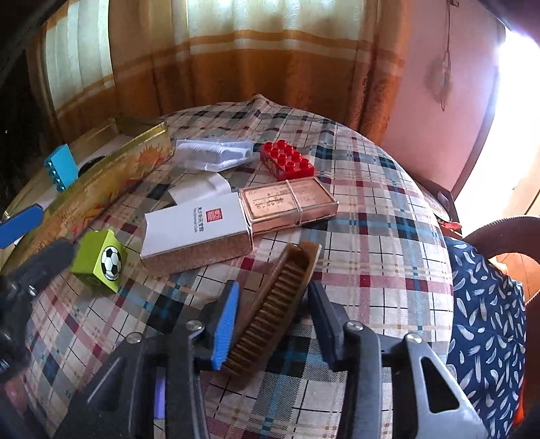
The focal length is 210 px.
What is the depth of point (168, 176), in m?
0.21
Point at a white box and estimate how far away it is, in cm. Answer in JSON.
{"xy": [195, 230], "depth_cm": 12.9}
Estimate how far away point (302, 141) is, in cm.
25.3
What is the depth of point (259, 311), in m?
0.11
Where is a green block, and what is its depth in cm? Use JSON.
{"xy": [99, 260], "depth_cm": 10.6}
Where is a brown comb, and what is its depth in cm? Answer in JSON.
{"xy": [273, 304], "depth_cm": 11.2}
